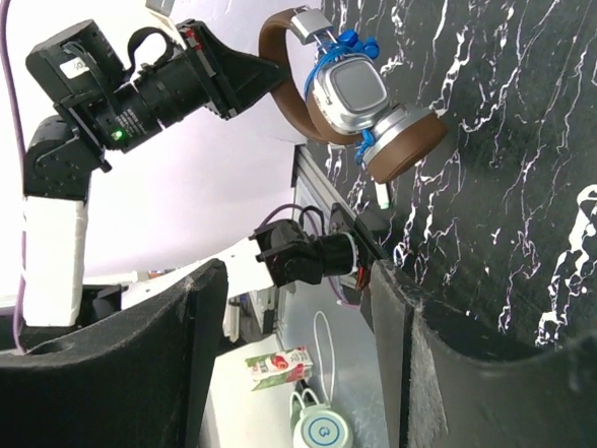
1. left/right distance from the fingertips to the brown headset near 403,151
8.4 centimeters to the right, roughly.
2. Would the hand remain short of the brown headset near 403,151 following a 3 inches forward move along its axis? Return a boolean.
True
